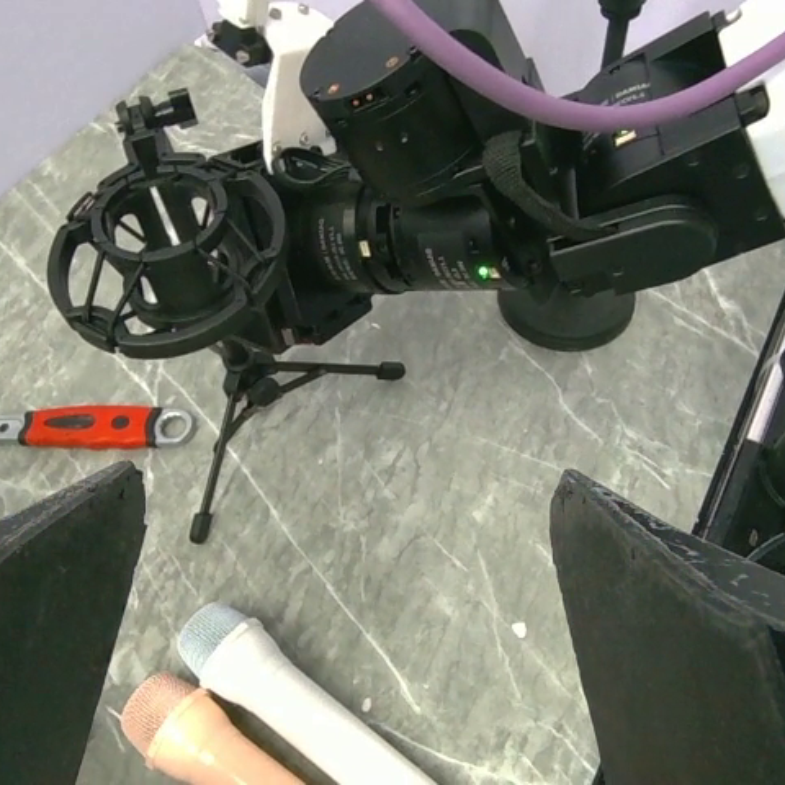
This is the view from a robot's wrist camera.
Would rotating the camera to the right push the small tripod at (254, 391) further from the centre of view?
yes

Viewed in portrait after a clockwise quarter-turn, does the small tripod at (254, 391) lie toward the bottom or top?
top

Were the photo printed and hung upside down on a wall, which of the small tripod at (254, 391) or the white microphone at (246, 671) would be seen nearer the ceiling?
the white microphone

